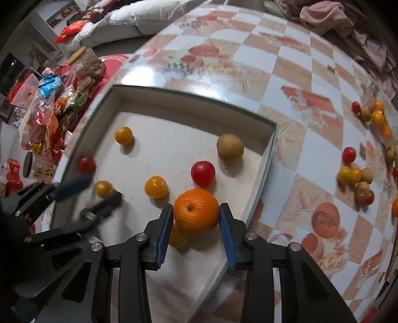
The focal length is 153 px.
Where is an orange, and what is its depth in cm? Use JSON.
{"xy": [196, 211], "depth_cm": 10.3}
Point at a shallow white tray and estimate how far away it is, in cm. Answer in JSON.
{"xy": [268, 158], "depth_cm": 11.7}
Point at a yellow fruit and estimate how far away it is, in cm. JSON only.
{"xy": [178, 236], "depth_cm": 12.3}
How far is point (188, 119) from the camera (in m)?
0.168
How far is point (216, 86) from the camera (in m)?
0.176
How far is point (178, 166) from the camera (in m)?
0.157
